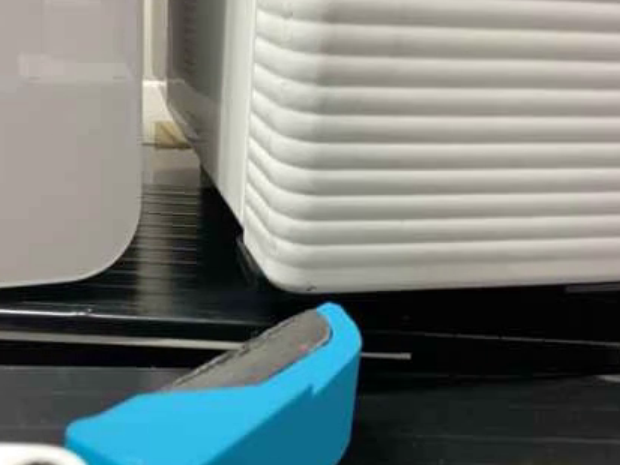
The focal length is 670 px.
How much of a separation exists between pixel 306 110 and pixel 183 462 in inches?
6.18

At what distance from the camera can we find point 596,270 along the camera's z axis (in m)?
0.277

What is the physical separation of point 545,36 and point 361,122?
0.215 feet

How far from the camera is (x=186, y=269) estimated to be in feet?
1.091

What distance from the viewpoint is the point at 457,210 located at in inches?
9.94

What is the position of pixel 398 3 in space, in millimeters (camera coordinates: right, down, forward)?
(27, -71, 215)

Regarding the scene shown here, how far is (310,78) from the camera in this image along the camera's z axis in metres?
0.218

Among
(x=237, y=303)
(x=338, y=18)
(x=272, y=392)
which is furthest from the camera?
(x=237, y=303)

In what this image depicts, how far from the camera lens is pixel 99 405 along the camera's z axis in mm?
241

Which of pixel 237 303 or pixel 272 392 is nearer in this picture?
pixel 272 392

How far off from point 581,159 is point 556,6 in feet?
0.187

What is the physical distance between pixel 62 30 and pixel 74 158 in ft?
0.161

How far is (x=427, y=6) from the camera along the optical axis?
0.218m

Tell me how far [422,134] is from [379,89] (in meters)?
0.023

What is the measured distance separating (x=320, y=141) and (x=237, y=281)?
0.381ft

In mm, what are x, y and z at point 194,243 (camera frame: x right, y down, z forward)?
(-62, 6, 362)

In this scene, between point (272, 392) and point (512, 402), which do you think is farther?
point (512, 402)

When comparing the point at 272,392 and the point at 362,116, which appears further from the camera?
the point at 362,116

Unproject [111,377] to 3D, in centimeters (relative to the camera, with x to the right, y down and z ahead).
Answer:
(-7.7, 5.6, 25.7)

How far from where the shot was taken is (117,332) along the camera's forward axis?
0.930ft

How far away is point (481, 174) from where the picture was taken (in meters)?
0.248

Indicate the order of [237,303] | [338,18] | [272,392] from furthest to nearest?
[237,303] → [338,18] → [272,392]

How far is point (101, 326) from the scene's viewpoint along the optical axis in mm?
281
